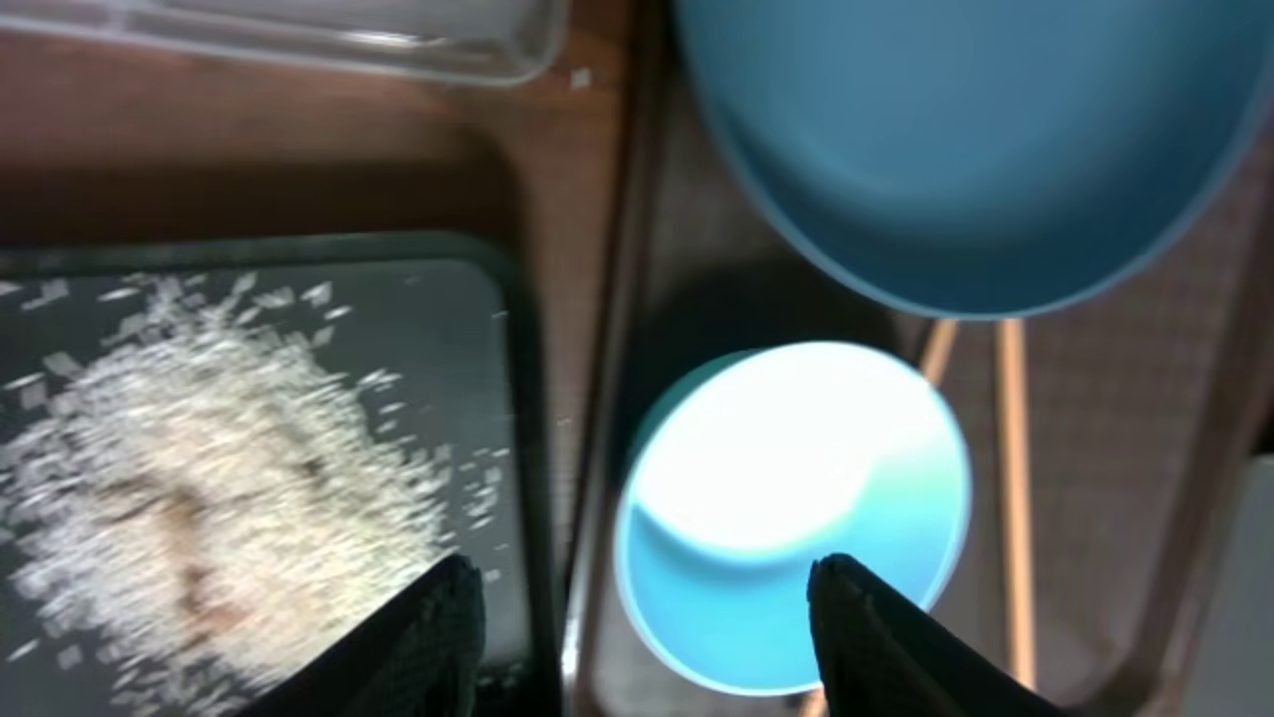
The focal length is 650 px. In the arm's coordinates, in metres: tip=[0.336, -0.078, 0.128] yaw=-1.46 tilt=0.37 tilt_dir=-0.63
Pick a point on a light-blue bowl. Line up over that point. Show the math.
Light-blue bowl: pixel (799, 467)
Spot straight below the gripper: (539, 388)
Offset right in the image ≈ 0.097 m
Offset up in the image ≈ -0.035 m
Image right, in the arm's axes = (cos(yaw), sin(yaw)) = (cos(-1.46), sin(-1.46)) = (0.111, -0.994)
Image up, in the arm's axes = (-sin(yaw), cos(yaw)) = (0.994, 0.111)
Move = offset right · image right + offset up · image up = 0.097 · (0.111, -0.994) + (-0.035) · (0.994, 0.111) = (-0.024, -0.100) m
Goal = tip + move = (0.336, -0.078) + (-0.024, -0.100) = (0.312, -0.178) m
Distance to move = √((-0.024)² + (-0.100)²) = 0.103 m
Lined up to begin with (within 0.02 m)? 0.103 ≥ 0.02, so no
